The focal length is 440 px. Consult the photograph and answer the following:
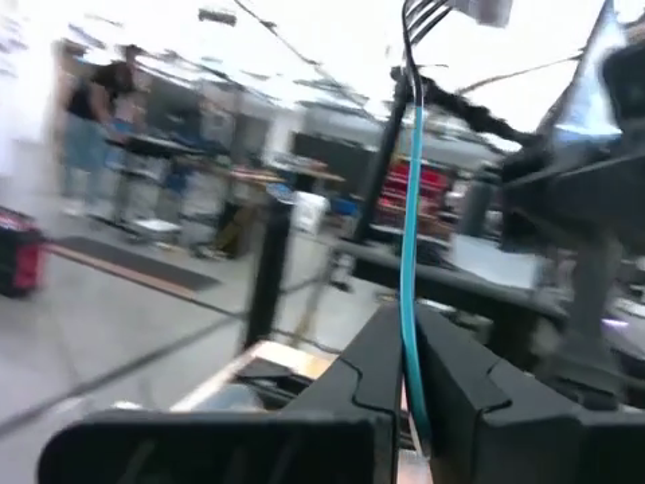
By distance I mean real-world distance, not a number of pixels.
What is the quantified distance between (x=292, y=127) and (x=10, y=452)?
3.974 meters

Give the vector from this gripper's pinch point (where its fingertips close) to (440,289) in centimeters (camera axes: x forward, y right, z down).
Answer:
(71.1, 20.6, 7.2)

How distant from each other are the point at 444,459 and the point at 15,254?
2971 mm

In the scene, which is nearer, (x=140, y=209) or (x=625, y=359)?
(x=625, y=359)

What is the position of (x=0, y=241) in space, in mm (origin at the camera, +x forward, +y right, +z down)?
(2545, -1746, -3)

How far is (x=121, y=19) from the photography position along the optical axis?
502.5cm

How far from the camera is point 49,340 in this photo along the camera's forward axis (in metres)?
2.235

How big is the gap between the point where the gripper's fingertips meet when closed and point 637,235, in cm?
13.7

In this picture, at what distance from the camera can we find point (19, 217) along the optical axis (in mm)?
2690

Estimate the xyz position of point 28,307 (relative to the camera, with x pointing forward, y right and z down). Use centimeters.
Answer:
(252.6, -159.3, 35.7)

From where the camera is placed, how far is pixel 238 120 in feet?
16.276

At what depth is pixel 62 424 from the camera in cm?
168.7

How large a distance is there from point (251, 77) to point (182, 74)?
0.784m

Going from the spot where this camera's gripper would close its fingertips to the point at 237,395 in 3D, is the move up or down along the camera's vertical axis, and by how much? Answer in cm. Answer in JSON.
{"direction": "down", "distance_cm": 14.7}

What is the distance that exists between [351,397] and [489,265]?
0.853 m

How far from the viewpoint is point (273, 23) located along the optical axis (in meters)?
4.712

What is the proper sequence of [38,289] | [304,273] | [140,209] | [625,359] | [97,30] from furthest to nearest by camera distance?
[97,30]
[140,209]
[304,273]
[38,289]
[625,359]

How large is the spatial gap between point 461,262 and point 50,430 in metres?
1.599

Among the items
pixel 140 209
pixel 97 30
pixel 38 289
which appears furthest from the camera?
pixel 97 30

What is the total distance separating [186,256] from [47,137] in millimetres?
2415

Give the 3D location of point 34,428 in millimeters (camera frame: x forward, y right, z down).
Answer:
(1647, -1024, 667)

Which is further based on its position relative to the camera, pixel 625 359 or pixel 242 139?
pixel 242 139

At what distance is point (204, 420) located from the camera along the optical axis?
36mm

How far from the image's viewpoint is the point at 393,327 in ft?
0.291

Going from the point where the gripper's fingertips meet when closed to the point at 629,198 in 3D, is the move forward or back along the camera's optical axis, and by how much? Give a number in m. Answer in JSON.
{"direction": "forward", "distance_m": 0.066}

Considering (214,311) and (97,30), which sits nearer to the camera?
(214,311)

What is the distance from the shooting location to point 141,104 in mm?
3924
